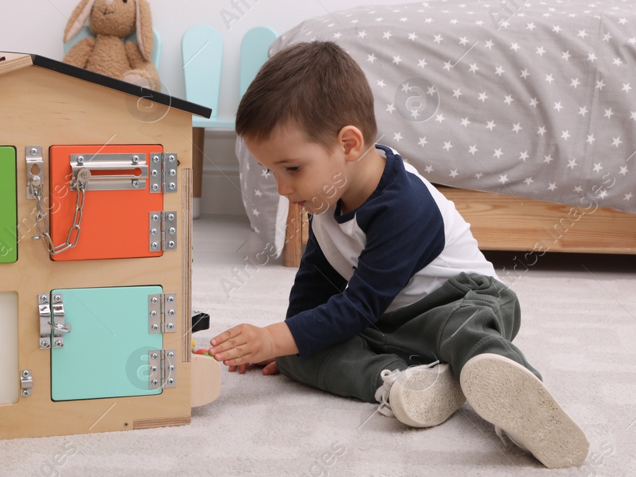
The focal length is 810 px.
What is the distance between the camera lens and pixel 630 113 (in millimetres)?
1603

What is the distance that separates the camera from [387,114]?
5.31 ft

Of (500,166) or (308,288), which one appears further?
(500,166)

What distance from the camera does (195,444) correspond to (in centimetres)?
82

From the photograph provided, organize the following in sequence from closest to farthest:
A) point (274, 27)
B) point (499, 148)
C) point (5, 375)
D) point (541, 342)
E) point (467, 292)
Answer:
point (5, 375) < point (467, 292) < point (541, 342) < point (499, 148) < point (274, 27)

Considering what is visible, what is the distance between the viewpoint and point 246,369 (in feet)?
3.58

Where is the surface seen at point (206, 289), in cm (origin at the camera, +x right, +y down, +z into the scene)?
(-21, 10, 152)

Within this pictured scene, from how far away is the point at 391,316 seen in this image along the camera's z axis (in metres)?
1.03

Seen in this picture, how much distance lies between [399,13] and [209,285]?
0.71 m

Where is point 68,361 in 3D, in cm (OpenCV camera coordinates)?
(-26, 13, 83)

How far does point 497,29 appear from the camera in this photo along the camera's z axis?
5.38 feet

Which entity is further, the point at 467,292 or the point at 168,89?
the point at 168,89

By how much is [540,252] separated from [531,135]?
33cm

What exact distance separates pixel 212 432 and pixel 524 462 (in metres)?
0.32

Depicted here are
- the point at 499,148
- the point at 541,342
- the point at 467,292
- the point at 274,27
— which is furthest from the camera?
the point at 274,27

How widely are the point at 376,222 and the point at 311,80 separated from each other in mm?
182

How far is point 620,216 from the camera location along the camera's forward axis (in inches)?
65.8

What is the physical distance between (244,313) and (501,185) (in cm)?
61

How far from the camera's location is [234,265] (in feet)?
5.69

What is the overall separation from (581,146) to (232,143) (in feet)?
4.32

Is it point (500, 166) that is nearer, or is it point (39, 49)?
point (500, 166)

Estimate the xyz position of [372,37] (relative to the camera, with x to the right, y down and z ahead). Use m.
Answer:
(0.11, -0.41, 1.67)

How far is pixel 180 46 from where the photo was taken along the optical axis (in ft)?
8.58
